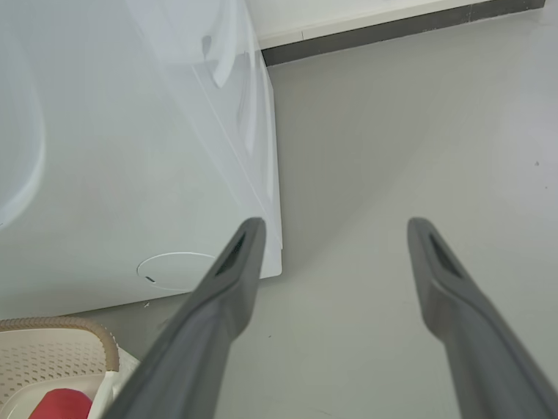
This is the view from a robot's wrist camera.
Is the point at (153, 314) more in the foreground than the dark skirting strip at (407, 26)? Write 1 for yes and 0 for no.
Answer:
1
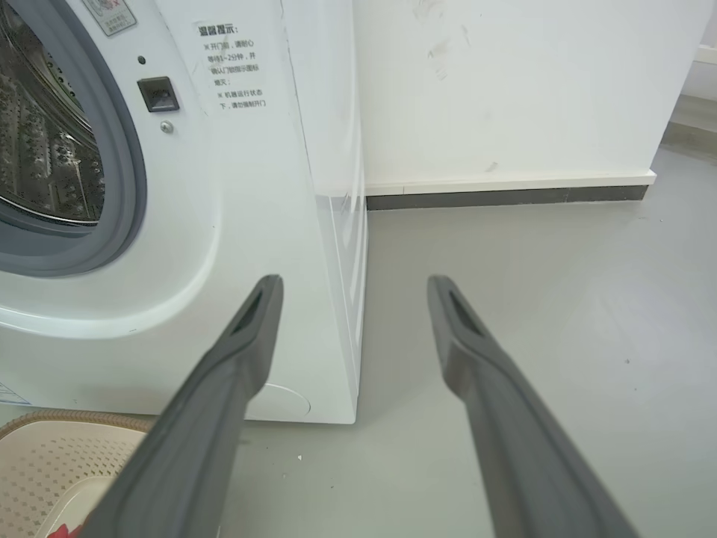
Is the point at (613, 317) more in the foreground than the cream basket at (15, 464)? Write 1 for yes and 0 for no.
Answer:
0
